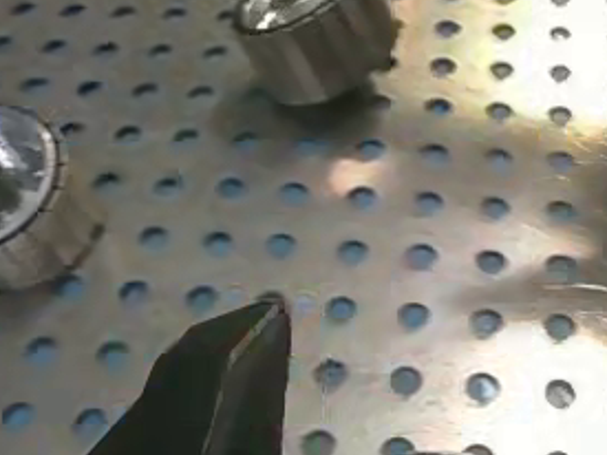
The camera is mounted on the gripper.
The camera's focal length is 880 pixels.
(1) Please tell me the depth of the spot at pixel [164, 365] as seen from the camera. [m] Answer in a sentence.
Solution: The spot at pixel [164, 365] appears at a camera distance of 0.084 metres.
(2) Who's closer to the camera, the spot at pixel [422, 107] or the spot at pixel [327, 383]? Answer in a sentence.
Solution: For the spot at pixel [422, 107] versus the spot at pixel [327, 383], closer to the camera is the spot at pixel [327, 383].
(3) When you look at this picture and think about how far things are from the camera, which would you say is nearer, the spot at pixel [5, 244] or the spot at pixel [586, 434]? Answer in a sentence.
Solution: When the spot at pixel [5, 244] and the spot at pixel [586, 434] are compared by distance to the camera, the closer is the spot at pixel [586, 434].
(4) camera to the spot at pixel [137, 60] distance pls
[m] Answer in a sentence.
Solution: The spot at pixel [137, 60] is at a depth of 0.241 metres.
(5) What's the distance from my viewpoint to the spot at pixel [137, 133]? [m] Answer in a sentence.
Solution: The camera is separated from the spot at pixel [137, 133] by 0.228 metres.
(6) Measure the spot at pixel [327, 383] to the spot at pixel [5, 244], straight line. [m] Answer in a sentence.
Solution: distance from the spot at pixel [327, 383] to the spot at pixel [5, 244] is roughly 0.074 metres
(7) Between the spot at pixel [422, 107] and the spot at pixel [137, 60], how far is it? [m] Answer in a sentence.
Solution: A string stretched from the spot at pixel [137, 60] to the spot at pixel [422, 107] would measure 0.079 metres.
